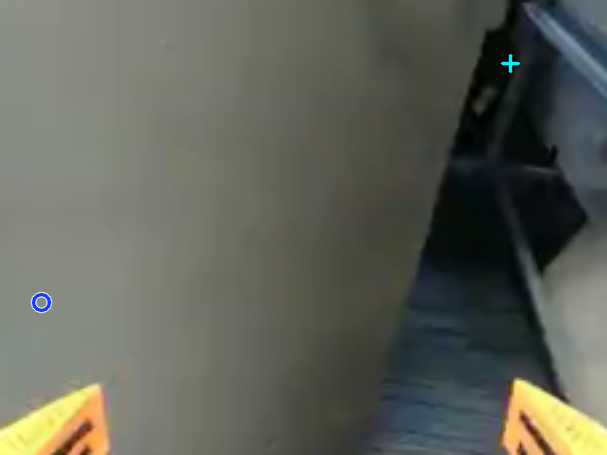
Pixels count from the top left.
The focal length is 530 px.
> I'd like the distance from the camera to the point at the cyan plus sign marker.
I'd estimate 229.5 cm.
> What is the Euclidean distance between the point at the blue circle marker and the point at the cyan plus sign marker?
About 225.7 cm, straight-line.
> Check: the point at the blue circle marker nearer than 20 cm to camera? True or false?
False.
